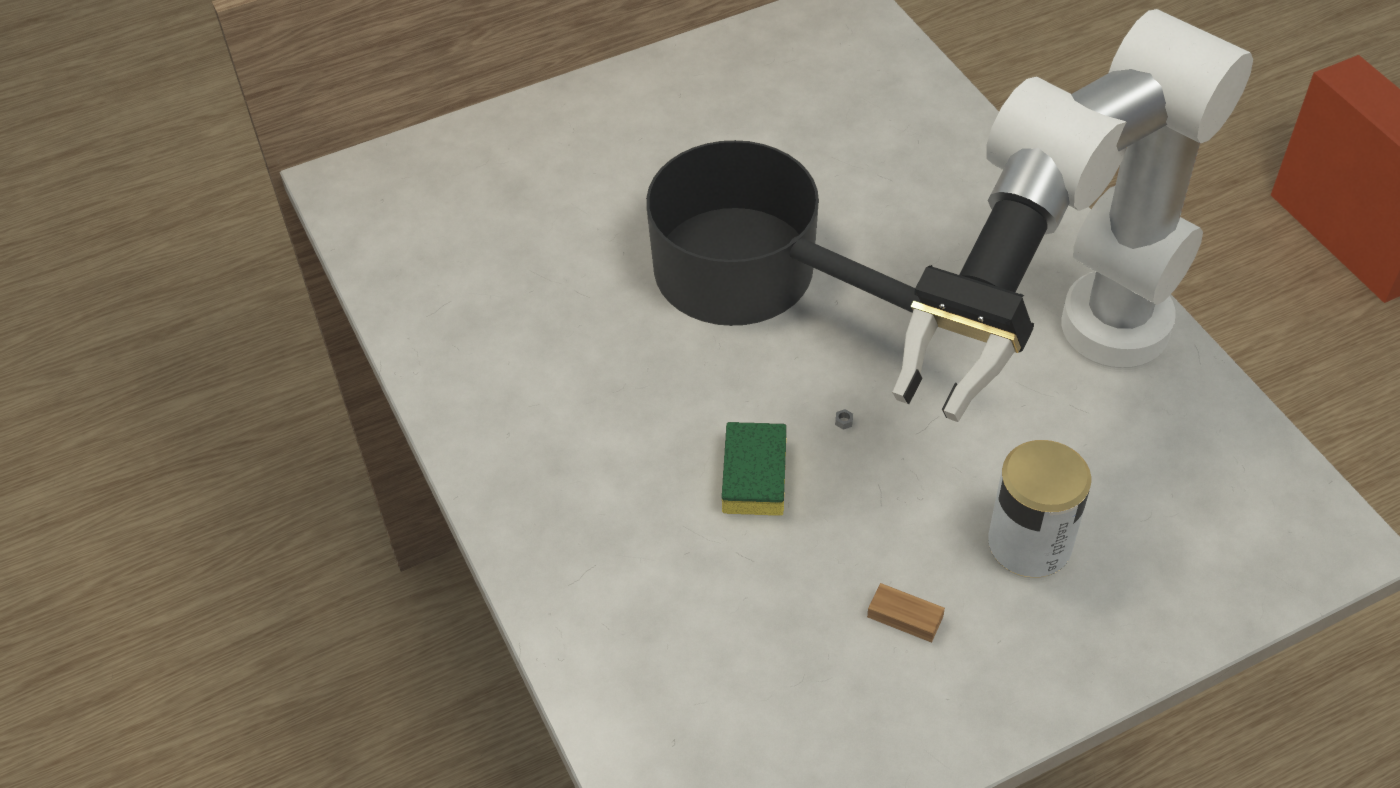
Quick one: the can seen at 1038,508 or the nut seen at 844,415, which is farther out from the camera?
nut
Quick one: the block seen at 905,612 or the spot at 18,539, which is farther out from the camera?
spot at 18,539
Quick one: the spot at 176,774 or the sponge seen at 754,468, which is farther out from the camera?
spot at 176,774
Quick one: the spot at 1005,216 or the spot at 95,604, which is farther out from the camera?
spot at 95,604
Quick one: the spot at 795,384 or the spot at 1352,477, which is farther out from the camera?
spot at 1352,477
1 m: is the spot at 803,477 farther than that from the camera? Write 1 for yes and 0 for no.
1
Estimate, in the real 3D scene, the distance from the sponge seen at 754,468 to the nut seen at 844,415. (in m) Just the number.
0.12
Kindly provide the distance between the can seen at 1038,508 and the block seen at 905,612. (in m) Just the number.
0.15
